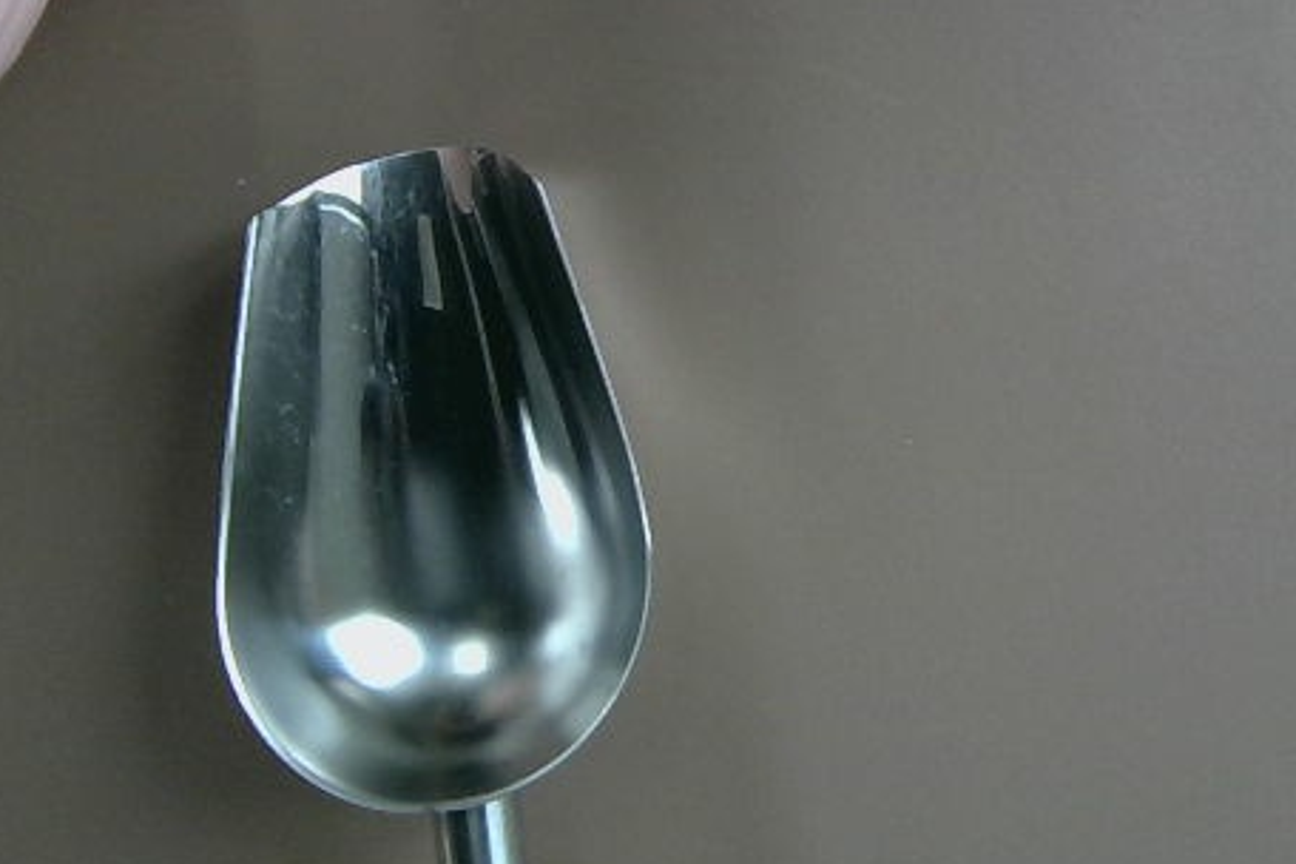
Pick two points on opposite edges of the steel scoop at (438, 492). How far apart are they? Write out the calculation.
Actual size ≈ 15.0 cm
Edges: (420, 809), (458, 147)
Apparent size = sqrt((458 - 420)^2 + (809 - 147)^2) = 663 px
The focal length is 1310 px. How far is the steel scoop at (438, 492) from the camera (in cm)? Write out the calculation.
Distance = focal length * actual size / apparent size = 1310 * 15.0 / 663 = 29.6 cm
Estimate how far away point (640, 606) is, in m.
0.294
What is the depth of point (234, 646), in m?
0.294
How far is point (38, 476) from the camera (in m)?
0.332
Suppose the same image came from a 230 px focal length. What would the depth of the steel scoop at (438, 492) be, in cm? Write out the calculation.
Distance = focal length * actual size / apparent size = 230 * 15.0 / 663 = 5.2 cm
